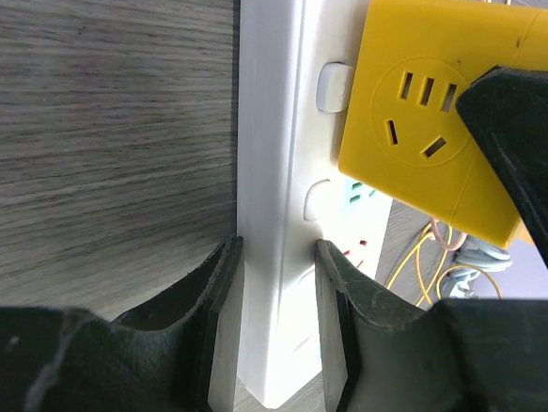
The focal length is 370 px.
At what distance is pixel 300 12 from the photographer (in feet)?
0.326

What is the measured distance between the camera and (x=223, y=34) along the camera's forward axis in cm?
10.4

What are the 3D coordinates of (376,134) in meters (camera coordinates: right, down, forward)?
(0.033, -0.023, 0.119)

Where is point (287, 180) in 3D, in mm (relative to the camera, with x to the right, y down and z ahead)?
(4, -9, 122)

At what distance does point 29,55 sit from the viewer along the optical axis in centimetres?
7.7

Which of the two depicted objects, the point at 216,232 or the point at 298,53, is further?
the point at 216,232

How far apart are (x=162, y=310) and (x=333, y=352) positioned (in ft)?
0.147

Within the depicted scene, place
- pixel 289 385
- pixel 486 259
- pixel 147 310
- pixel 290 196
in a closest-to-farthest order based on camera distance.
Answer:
pixel 147 310 → pixel 290 196 → pixel 289 385 → pixel 486 259

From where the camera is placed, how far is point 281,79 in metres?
0.108

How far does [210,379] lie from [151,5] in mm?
88

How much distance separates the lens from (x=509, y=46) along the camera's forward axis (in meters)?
0.088

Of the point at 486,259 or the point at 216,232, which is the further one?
the point at 486,259

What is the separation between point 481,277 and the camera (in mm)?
454

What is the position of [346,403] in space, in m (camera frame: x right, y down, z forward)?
(0.016, 0.042, 0.079)

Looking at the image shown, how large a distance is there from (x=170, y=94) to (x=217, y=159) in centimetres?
2.7

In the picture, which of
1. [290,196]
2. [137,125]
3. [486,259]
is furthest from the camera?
[486,259]

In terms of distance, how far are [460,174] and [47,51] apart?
0.354ft

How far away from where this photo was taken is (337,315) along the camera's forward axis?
0.083 meters

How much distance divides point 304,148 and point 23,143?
0.247 ft

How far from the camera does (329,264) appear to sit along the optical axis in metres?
0.109

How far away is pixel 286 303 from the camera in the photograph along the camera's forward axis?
0.152 m

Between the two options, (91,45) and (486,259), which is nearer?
(91,45)

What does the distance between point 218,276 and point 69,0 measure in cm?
7.2
